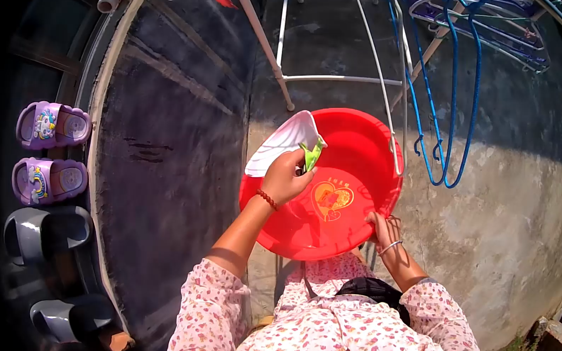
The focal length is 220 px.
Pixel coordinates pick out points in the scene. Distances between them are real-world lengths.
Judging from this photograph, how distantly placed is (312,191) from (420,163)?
0.896 meters

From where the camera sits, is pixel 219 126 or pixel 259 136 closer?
pixel 219 126

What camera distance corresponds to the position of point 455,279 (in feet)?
3.718

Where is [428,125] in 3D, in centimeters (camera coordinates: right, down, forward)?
(98.5, -35.3, 121.7)

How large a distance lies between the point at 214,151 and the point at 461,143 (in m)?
1.590

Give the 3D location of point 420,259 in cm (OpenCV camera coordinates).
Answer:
(93.9, 58.1, 119.8)

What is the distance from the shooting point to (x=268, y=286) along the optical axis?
1.437 m

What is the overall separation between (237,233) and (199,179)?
563 millimetres

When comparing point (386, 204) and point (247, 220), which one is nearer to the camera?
point (247, 220)

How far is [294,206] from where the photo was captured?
2.739ft

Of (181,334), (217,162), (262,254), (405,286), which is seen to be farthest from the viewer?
(262,254)

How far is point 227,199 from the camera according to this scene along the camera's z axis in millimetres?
1149

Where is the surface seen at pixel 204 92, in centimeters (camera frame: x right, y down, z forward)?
(-32.9, -34.3, 83.8)

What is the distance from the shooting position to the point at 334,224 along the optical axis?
72.3cm

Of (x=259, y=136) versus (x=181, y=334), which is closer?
(x=181, y=334)

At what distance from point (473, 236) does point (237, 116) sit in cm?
183.7

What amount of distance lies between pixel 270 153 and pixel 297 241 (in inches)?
12.18

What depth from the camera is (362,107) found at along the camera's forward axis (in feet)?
4.228

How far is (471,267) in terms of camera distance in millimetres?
1099

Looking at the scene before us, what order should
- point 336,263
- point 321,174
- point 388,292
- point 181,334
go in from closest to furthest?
point 181,334 < point 388,292 < point 336,263 < point 321,174

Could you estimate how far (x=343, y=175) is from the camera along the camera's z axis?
2.636 ft

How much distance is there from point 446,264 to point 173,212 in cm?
172.7

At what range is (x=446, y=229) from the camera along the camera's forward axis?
116.0 centimetres
